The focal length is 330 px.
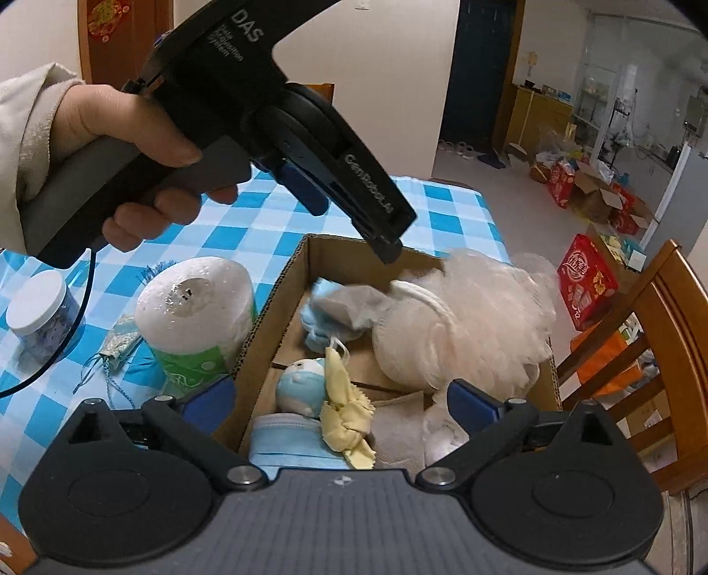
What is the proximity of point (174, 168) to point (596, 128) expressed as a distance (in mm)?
4241

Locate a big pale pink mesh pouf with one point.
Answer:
[465, 319]

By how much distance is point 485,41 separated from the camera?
100.41 inches

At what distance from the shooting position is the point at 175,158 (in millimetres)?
112

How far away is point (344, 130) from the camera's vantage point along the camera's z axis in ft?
0.385

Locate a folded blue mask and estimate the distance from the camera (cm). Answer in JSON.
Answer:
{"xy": [288, 442], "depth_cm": 21.3}

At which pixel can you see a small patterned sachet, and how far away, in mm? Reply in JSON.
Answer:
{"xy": [120, 343], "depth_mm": 294}

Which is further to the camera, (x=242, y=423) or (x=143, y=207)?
(x=242, y=423)

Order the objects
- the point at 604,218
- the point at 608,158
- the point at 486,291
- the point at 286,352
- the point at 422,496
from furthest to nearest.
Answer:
1. the point at 608,158
2. the point at 604,218
3. the point at 286,352
4. the point at 486,291
5. the point at 422,496

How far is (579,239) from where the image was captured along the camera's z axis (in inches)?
56.61

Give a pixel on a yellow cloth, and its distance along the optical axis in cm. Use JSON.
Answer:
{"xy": [345, 420], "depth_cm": 21.6}

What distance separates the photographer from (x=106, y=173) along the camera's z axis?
0.108m

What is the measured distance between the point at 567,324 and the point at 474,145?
2.655 metres

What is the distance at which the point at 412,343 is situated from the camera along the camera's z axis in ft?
0.747

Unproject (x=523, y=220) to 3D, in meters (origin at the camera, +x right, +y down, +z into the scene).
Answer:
(1.354, -0.624, 2.145)

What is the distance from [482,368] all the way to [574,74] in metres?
4.446

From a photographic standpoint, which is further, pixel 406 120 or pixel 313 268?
pixel 406 120

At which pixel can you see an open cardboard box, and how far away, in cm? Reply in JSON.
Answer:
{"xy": [283, 288], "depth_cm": 30.1}

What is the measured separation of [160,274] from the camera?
10.09 inches

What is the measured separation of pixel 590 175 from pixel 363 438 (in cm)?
338.3

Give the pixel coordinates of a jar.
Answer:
[38, 316]

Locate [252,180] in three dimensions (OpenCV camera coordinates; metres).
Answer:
(-0.174, -0.239, 0.594)

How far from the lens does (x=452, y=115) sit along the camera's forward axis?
327.6cm
